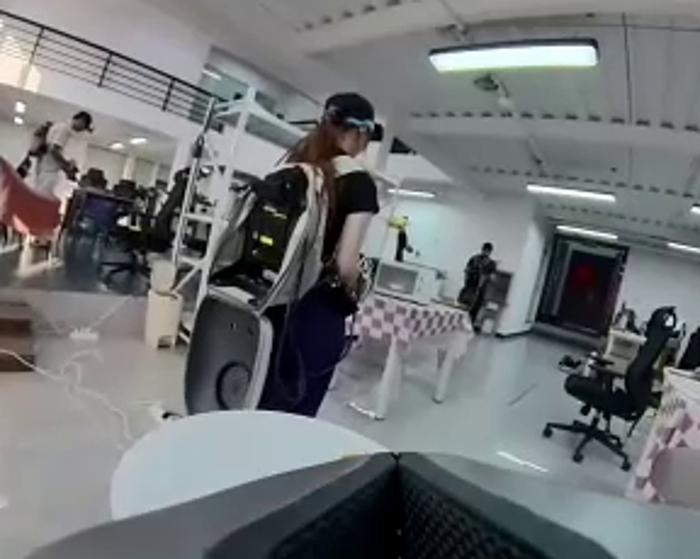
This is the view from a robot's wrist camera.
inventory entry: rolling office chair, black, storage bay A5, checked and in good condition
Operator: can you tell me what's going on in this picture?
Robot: a person with long reddish hair and a big backpack-like rig stands in a bright open room with office chairs, tables and a few other people around.
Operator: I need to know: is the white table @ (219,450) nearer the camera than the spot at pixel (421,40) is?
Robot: Yes.
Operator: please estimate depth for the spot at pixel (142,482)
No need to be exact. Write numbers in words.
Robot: Forty-five centimetres.
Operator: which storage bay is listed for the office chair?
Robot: it's listed under storage bay A5.
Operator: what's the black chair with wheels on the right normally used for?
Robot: it's for sitting on, usually while working at a desk.
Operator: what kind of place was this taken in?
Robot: it looks like a large indoor workspace with white walls and a shiny pale floor.
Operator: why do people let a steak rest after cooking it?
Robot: resting helps the meat hold on to its juices when you cut it.
